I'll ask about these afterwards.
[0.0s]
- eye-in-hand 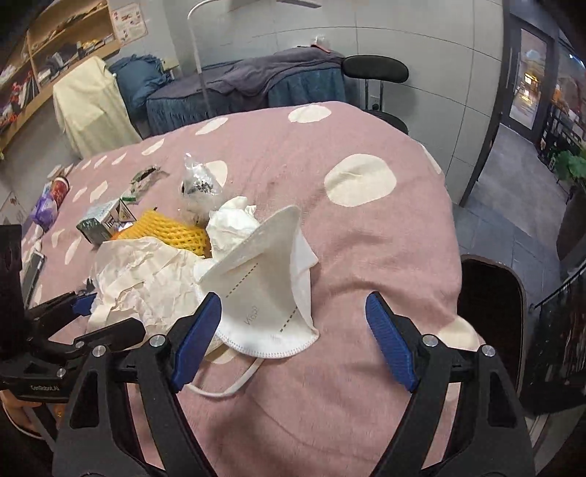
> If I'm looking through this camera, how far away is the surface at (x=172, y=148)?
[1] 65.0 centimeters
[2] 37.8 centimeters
2
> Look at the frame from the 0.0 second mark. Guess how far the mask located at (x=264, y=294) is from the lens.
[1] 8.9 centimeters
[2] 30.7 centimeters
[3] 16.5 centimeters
3
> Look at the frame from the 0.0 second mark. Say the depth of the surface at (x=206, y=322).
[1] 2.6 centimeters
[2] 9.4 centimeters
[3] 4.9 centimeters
2
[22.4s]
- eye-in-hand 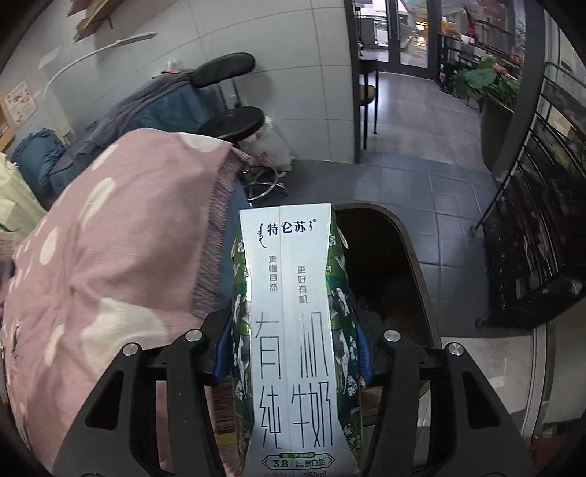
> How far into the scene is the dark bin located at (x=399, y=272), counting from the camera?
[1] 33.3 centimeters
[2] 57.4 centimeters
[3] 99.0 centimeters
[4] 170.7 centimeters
1
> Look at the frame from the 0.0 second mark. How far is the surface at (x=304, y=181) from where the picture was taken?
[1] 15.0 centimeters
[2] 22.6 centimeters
2
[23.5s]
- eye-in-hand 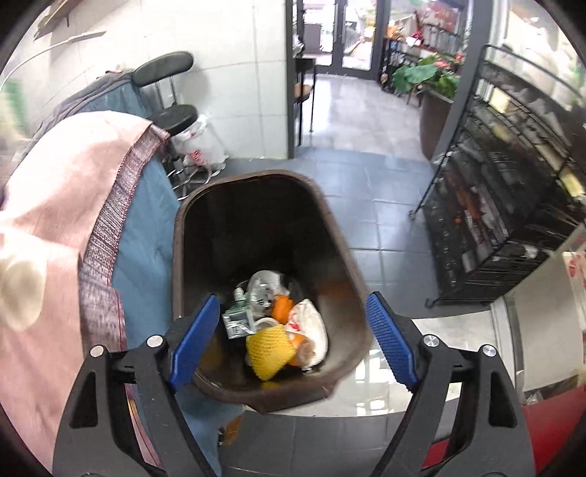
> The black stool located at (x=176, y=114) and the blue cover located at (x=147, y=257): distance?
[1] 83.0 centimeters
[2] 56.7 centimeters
1
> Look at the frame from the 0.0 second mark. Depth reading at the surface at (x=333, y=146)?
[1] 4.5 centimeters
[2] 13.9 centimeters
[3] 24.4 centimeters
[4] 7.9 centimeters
3
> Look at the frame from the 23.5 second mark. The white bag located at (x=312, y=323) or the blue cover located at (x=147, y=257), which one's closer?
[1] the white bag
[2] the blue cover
2
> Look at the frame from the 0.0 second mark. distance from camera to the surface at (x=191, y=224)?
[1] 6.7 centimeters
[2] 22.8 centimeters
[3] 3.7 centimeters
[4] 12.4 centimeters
2
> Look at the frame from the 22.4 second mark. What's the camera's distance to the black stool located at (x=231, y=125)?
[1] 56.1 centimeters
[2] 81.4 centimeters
2
